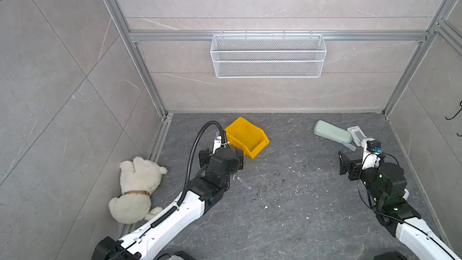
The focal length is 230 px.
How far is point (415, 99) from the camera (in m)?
1.06
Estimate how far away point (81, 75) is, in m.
0.72
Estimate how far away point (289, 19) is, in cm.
90.1
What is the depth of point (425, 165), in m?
1.00
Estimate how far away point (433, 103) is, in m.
0.95
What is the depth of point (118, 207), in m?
0.83
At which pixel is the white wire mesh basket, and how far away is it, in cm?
(228, 60), 95.8 cm
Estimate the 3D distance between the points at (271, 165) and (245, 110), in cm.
36.6
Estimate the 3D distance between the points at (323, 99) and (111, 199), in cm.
101.5
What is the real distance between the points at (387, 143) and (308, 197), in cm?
48.8
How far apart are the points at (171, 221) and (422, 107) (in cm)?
106.8
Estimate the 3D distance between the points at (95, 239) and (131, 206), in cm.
13.8
